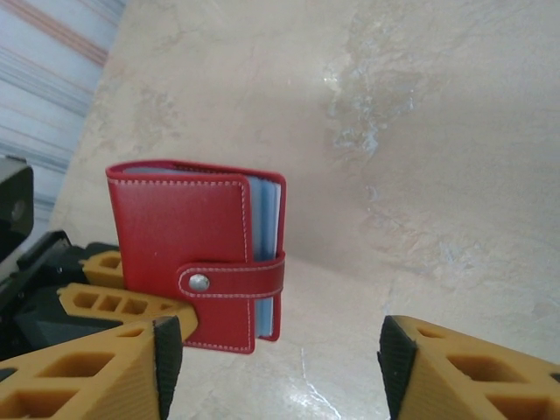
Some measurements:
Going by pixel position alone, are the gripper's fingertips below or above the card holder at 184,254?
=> Below
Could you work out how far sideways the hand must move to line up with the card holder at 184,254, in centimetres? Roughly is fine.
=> Left: 5 cm
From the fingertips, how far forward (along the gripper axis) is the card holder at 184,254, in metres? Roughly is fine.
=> 0.07 m
